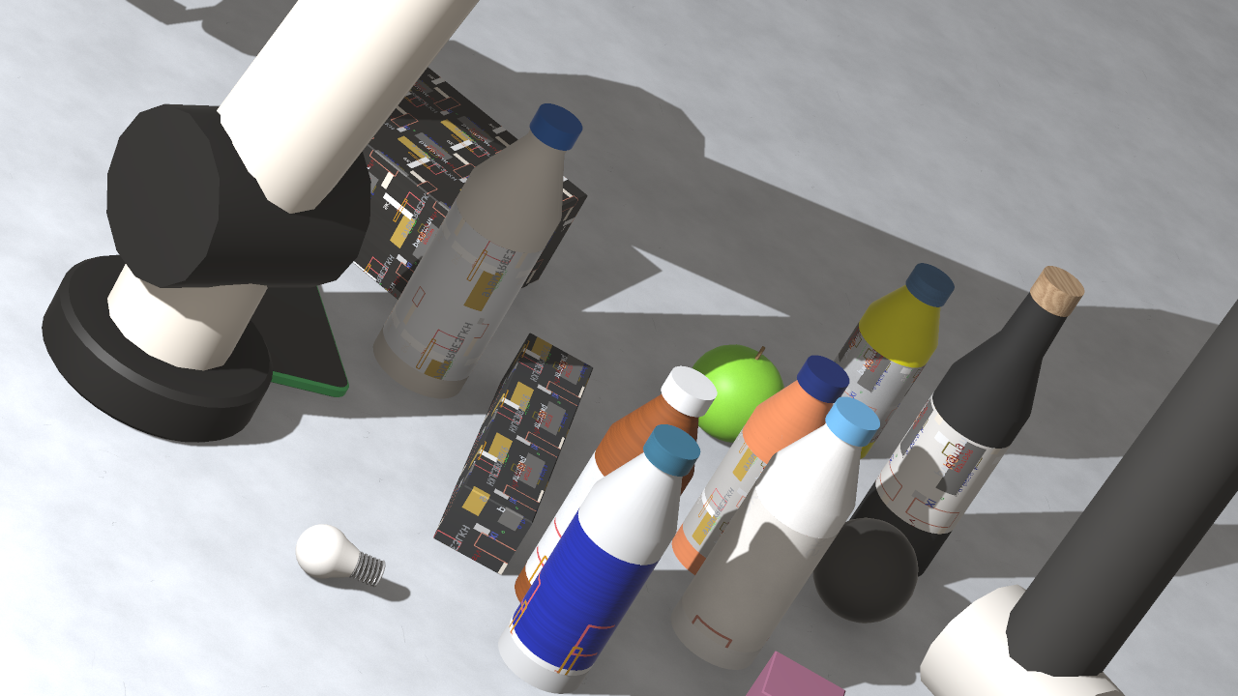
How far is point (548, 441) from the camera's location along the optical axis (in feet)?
8.360

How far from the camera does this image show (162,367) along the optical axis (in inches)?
95.40

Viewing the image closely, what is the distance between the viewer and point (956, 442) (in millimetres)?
2655

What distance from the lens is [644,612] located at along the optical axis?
99.67 inches

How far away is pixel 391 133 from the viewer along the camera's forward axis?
2.690 m

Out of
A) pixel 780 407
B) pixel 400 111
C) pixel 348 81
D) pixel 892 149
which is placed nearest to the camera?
pixel 348 81

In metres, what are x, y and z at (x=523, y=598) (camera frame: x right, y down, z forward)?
(-0.056, 0.146, 2.418)

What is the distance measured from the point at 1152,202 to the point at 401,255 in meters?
0.910

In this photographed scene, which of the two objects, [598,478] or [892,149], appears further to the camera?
[892,149]

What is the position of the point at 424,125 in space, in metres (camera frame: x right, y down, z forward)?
(-0.128, -0.146, 2.720)

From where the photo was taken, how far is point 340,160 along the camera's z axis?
7.736ft

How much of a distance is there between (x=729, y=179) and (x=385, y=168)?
1.471 feet

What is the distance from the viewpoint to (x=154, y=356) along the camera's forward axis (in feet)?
7.965

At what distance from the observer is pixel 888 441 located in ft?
9.344

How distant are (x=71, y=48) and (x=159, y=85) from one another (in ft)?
0.207

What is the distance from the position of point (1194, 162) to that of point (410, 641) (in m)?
1.290

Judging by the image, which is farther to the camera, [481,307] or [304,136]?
[481,307]
